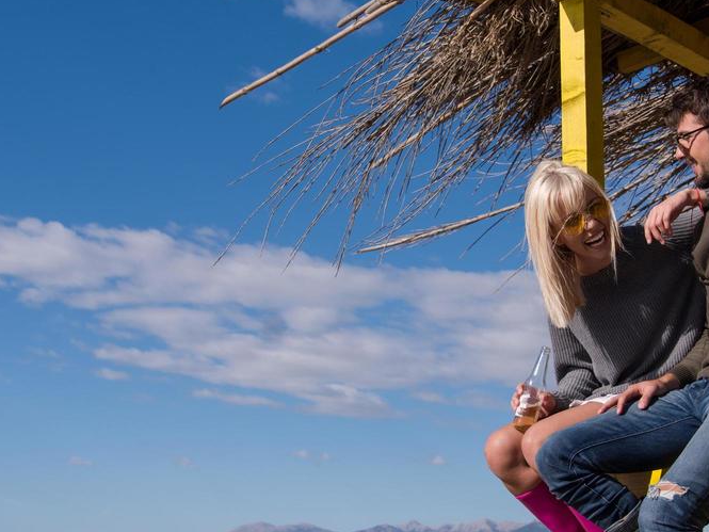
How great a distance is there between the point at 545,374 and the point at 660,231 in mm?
551

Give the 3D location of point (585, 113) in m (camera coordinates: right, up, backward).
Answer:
(0.76, 0.49, -3.43)

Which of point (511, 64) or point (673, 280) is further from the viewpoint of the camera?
point (511, 64)

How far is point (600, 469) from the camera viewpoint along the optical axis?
2578 millimetres

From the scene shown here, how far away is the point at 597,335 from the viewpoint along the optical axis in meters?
2.99

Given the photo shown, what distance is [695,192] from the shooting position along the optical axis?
2.98 m

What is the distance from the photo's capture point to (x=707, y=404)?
2503 millimetres

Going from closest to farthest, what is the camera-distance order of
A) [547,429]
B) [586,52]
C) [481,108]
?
1. [547,429]
2. [586,52]
3. [481,108]

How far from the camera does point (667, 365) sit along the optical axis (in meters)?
2.86

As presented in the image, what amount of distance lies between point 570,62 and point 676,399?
1.37m

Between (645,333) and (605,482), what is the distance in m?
0.53

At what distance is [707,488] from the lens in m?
2.31

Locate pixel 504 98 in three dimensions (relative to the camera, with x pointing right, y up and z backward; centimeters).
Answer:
(60, 66, -415)

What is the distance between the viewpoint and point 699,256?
9.41ft

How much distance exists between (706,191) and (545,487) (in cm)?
96

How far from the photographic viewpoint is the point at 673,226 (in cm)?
294

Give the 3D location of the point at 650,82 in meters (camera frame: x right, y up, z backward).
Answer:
(1.25, 0.77, -4.44)

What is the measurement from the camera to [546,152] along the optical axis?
463cm

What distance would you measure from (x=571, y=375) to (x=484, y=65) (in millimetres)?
1363

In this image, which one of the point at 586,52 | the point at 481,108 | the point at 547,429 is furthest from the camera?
the point at 481,108

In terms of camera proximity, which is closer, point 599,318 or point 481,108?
point 599,318

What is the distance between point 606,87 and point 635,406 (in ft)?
6.68

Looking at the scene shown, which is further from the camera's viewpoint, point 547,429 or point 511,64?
point 511,64
